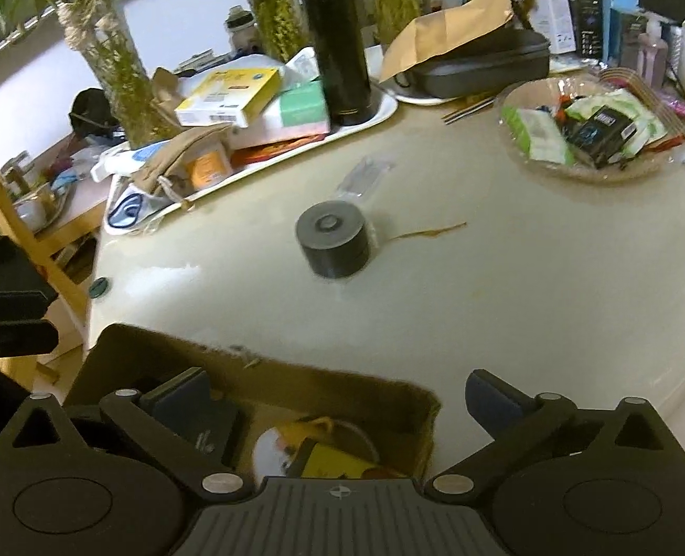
- How far do you reckon the spot at pixel (557, 18) is from the spot at pixel (552, 327)? (in inches) Number only.
= 22.8
- What depth does the camera see the spot at pixel (552, 327) at? (in inches) Number only.
= 10.4
- What is the depth value of the spot at pixel (91, 362)? (in inches) Number only.
= 9.3
